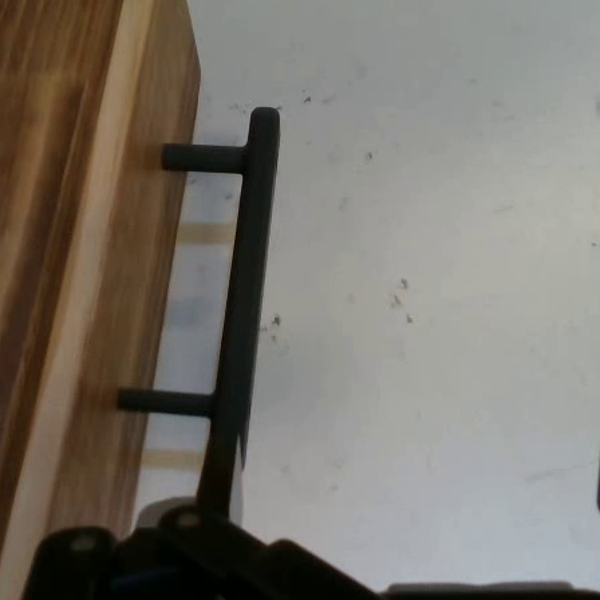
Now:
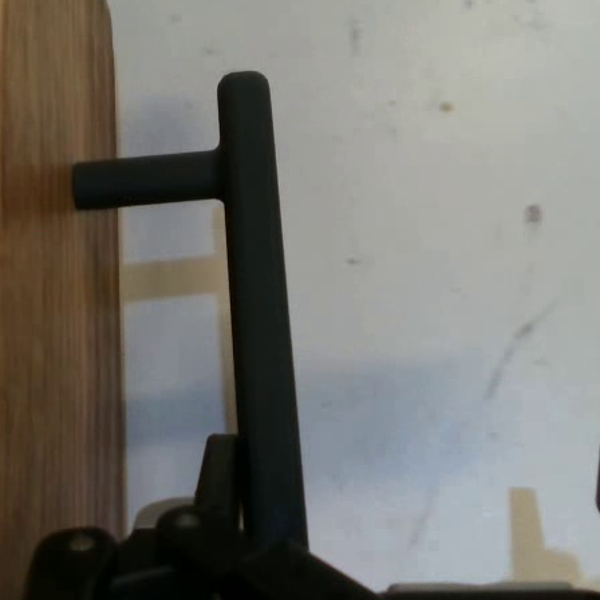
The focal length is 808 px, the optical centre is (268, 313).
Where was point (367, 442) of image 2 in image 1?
[597, 352]
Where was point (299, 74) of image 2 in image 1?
[561, 122]
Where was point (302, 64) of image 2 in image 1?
[563, 117]
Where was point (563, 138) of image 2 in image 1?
out of view
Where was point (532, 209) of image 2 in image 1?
out of view
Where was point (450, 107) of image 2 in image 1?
out of view
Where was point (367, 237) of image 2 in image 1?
out of view
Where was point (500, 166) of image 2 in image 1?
out of view
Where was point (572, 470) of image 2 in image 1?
out of view
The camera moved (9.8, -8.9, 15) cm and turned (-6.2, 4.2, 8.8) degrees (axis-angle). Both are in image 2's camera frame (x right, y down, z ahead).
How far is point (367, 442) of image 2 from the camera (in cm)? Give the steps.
Match in image 1: (597, 352)
Lens distortion: small
With the camera's turn undone = (597, 352) rotated by (6.2, -4.2, -8.8) degrees = (527, 220)
Shift in y = 220 - 442 = -222 px
Pixels from centre = 220 - 313 = -93 px
Depth = (focal length * move down - pixels from centre * move ahead) / shift = (808 * (-8.9) - (-93) * 15) / (-222) = (-7191.2 - (-1395)) / (-222) = -5796.2 / (-222) = 26.1 cm
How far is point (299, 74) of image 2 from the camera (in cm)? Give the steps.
Match in image 1: (561, 122)
Lens distortion: small
With the camera's turn undone = (561, 122) rotated by (6.2, -4.2, -8.8) degrees = (465, -7)
Shift in x = 465 - 299 = 166 px
Pixels from centre = 465 - 268 = 197 px
Depth = (focal length * move right - pixels from centre * move ahead) / shift = (808 * 9.8 - 197 * 15) / 166 = (7918.4 - 2955) / 166 = 4963.4 / 166 = 29.9 cm
